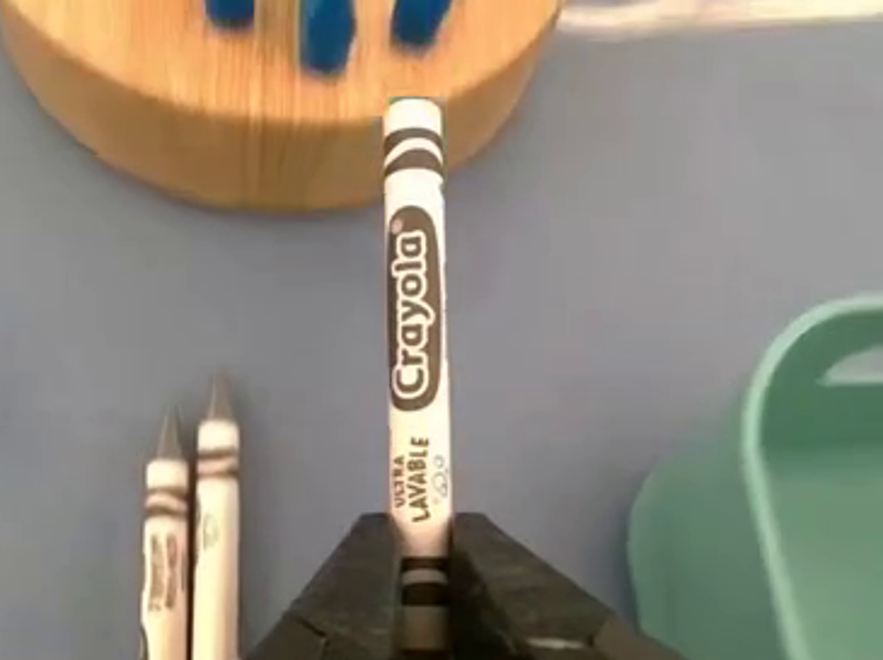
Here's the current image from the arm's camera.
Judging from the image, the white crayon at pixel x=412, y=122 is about 2.9 inches long.
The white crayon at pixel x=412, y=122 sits 4.2 inches from the camera.
